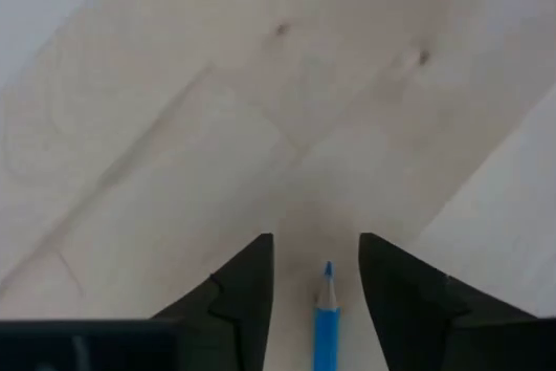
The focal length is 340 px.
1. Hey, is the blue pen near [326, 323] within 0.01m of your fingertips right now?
no
